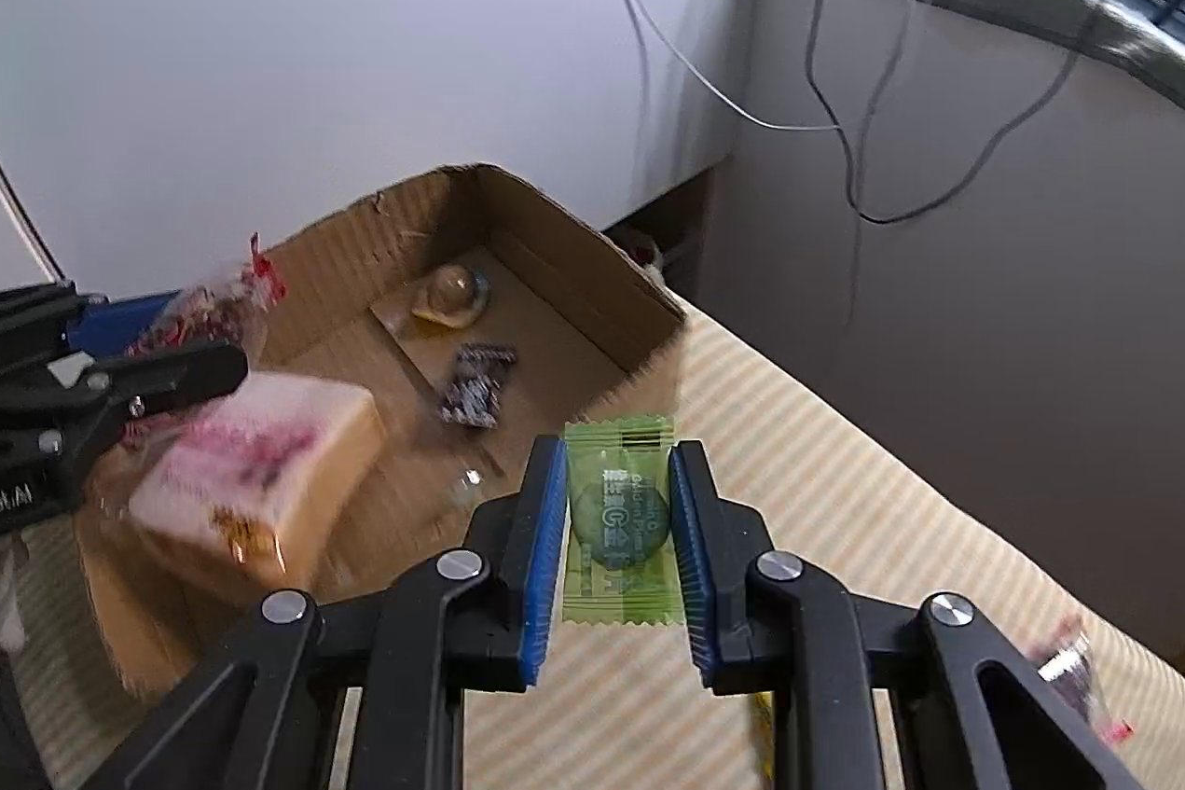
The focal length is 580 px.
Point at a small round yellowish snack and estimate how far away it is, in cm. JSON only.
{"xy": [450, 294], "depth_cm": 28.8}
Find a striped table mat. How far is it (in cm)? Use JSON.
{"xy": [793, 516], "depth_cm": 22.6}
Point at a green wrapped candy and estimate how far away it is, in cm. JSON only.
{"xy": [618, 525], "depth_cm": 11.3}
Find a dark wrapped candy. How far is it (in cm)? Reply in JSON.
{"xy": [476, 385], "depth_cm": 25.0}
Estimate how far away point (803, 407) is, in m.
0.26
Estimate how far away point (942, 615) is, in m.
0.06
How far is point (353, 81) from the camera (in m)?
0.30
